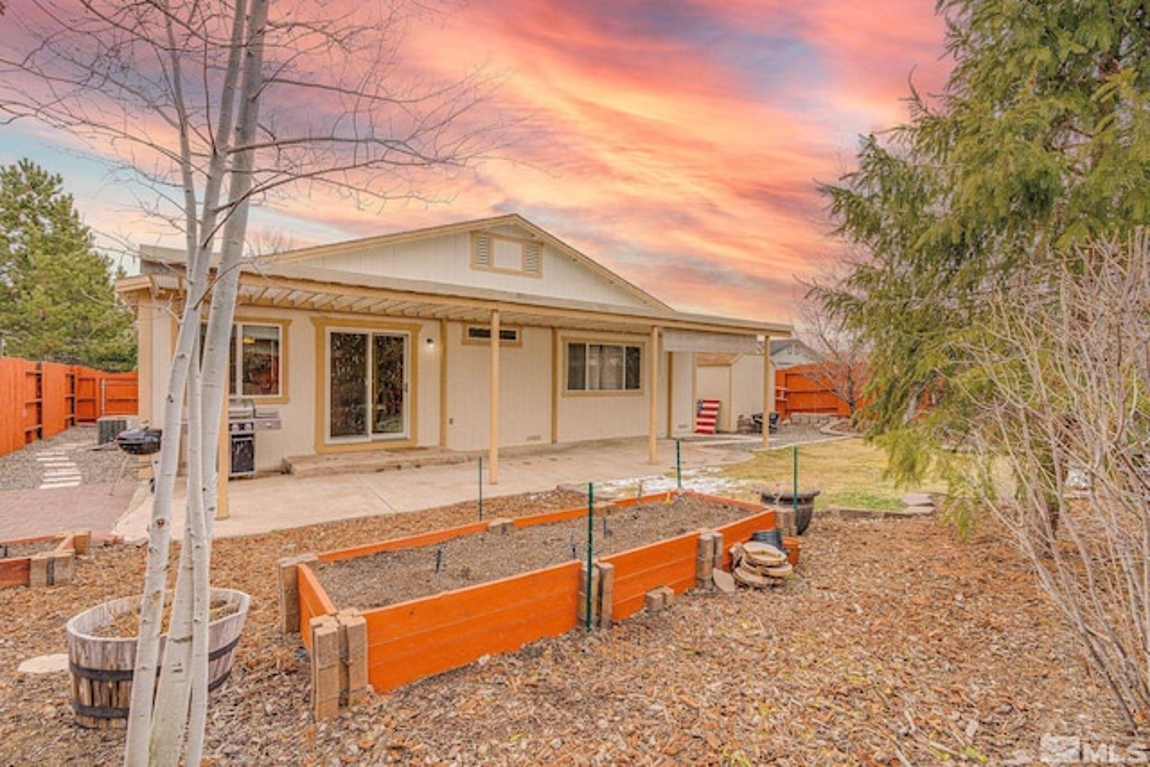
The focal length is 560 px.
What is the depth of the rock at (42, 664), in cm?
279.9
